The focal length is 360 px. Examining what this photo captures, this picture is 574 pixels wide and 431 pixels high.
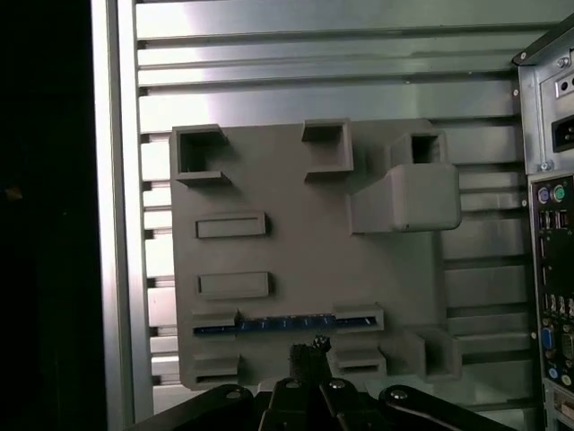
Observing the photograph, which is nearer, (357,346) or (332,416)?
(332,416)

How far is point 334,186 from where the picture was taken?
28.8 centimetres

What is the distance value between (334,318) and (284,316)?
0.132 ft

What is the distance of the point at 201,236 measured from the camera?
10.86 inches

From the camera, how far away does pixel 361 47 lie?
300 mm

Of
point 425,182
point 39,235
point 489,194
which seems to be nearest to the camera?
point 425,182

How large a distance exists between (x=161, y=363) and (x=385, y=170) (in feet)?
0.789

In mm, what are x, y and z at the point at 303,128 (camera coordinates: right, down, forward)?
(13, -66, 258)

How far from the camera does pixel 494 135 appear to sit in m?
0.300

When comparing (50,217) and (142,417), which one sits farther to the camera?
(50,217)

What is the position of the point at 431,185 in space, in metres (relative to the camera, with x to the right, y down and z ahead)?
(0.062, -0.015, 0.150)

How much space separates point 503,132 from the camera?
11.81 inches

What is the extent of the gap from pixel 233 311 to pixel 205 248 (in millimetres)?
54

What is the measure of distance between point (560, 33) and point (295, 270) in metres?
0.257

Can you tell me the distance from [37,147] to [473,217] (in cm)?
122.9

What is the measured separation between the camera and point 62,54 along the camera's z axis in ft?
3.592

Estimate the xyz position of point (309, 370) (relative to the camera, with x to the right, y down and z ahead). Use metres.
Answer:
(0.010, 0.059, 0.140)

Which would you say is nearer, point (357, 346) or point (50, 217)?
point (357, 346)

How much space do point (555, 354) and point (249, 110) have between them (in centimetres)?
30.4

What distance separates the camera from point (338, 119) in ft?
0.823

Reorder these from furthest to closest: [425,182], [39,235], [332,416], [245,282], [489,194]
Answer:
[39,235] > [489,194] > [245,282] > [425,182] > [332,416]

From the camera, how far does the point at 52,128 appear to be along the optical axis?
3.551ft

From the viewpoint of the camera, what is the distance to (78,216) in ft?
3.521
